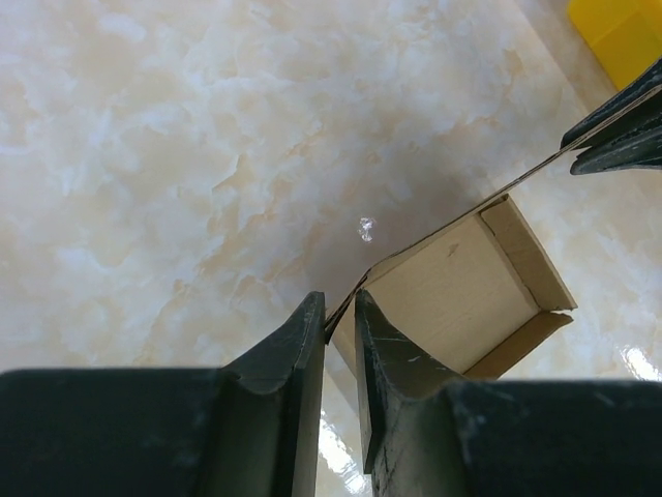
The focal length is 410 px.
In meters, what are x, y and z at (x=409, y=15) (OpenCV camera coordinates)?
(0.050, -0.160, 0.275)

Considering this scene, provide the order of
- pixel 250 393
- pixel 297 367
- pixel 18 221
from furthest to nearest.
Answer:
1. pixel 18 221
2. pixel 297 367
3. pixel 250 393

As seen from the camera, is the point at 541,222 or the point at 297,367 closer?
the point at 297,367

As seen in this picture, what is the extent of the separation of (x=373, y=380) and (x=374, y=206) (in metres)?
0.185

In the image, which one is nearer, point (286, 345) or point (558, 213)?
point (286, 345)

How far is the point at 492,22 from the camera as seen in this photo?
0.290 m

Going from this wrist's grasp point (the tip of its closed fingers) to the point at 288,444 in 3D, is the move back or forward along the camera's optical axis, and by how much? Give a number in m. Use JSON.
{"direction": "back", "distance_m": 0.093}

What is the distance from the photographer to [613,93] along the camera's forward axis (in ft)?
1.005

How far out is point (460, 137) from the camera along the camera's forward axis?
27.1 centimetres

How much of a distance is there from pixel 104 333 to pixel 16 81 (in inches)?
5.65

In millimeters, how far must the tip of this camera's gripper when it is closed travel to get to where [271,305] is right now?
89

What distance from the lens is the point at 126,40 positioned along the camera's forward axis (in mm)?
230

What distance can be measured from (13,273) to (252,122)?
0.487ft

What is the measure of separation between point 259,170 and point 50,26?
0.138 metres

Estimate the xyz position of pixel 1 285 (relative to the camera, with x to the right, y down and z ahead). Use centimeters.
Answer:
(-16.8, 1.8, 20.0)

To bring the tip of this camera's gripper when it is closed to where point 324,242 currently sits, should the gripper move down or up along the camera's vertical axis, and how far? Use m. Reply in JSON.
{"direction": "up", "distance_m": 0.023}

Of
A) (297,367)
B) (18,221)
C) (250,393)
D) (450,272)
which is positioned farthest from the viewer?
(450,272)

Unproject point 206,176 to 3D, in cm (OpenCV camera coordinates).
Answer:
(-7.4, -4.1, 23.0)

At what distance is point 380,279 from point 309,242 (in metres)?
0.048

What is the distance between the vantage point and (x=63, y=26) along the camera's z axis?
224 millimetres

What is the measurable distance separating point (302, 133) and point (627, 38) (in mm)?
234

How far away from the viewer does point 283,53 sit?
251 millimetres

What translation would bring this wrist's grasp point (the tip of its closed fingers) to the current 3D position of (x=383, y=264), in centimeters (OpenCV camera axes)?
(2.8, -1.0, 9.6)

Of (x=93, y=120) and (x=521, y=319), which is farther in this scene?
(x=521, y=319)

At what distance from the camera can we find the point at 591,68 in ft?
0.999

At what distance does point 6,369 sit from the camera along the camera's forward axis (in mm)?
196

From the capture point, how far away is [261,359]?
0.084 m
